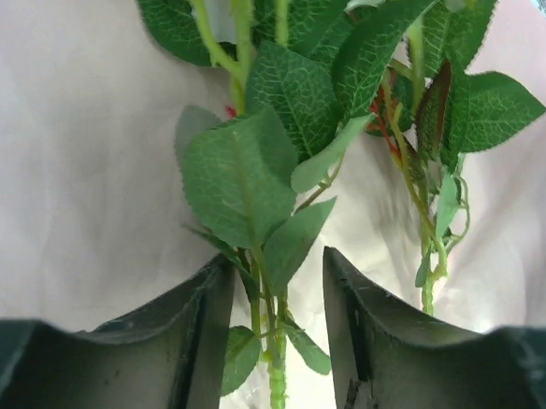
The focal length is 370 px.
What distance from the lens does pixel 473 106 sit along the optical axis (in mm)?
136

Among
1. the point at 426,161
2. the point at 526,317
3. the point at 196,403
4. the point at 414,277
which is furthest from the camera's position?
the point at 526,317

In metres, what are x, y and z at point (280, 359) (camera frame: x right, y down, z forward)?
(0.003, 0.058, 0.135)

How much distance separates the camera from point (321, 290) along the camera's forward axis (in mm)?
169

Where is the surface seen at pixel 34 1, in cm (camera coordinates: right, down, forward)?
(-7.0, -6.0, 11.0)

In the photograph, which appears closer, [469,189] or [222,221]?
[222,221]

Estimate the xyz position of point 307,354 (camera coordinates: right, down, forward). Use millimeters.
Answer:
(13, 55, 134)

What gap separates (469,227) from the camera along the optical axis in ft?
0.688

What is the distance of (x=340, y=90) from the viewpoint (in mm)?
118

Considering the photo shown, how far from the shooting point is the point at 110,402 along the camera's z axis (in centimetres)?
4.5

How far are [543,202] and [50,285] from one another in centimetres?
28.2

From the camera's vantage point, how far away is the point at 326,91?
11.4cm

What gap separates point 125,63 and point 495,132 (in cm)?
13.7

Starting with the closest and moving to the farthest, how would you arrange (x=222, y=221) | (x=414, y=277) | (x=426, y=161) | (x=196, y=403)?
1. (x=196, y=403)
2. (x=222, y=221)
3. (x=426, y=161)
4. (x=414, y=277)

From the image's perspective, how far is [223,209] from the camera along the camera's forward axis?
11.0 centimetres

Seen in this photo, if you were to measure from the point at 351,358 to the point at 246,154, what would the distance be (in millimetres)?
60

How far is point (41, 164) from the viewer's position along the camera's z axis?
0.116 meters

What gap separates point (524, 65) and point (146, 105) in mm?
215

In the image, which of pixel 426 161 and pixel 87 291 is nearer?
pixel 87 291

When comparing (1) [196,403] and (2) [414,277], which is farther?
(2) [414,277]

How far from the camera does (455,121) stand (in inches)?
5.37

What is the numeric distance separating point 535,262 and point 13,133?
0.977 feet

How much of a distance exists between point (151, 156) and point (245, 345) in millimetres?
73
